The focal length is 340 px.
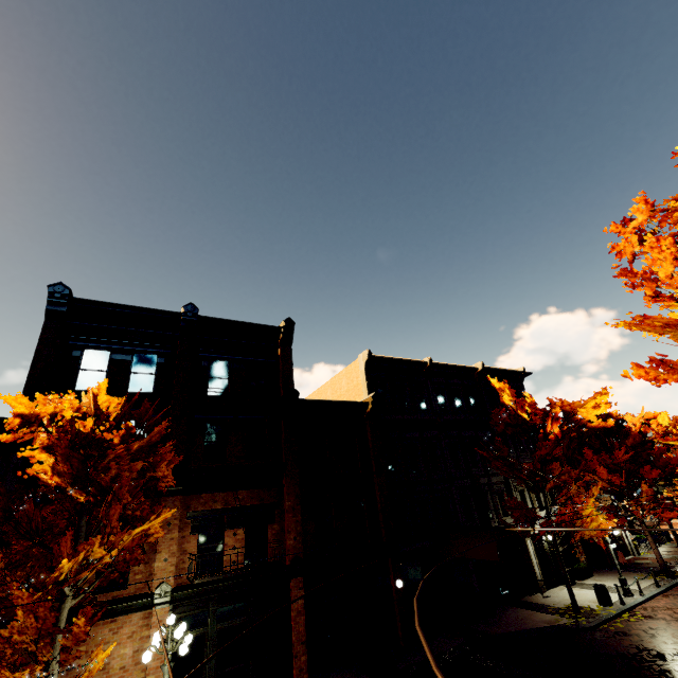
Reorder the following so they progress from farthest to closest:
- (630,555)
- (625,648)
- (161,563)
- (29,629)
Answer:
(630,555) → (625,648) → (161,563) → (29,629)

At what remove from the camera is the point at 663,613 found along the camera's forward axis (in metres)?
15.7

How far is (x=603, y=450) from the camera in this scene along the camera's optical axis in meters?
24.5

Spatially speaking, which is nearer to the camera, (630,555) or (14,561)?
(14,561)

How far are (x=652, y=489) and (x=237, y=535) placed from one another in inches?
990

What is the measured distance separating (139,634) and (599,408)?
71.1 feet

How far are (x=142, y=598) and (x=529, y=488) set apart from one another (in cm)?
1977

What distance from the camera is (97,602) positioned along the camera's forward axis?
9406 mm

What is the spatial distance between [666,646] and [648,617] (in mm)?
3408

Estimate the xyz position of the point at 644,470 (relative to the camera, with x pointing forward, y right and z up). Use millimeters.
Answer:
(22078, 19905, -8590)

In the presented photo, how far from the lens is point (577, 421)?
59.0ft

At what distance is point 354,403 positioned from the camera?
61.1 feet

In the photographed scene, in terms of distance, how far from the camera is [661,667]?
11.6m

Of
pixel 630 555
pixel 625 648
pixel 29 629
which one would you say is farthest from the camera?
pixel 630 555

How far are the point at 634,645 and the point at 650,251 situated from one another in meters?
16.2

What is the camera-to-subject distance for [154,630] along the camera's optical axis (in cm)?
1134

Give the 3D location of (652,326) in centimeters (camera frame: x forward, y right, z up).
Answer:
(664, 613, 24)

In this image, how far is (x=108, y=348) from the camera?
1457 centimetres

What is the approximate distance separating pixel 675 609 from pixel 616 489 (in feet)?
24.3

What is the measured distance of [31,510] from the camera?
9094 millimetres

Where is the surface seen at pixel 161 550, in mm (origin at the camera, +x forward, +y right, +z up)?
(12383, -6482, -7720)

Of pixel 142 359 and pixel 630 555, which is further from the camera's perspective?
pixel 630 555

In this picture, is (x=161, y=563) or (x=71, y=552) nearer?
(x=71, y=552)
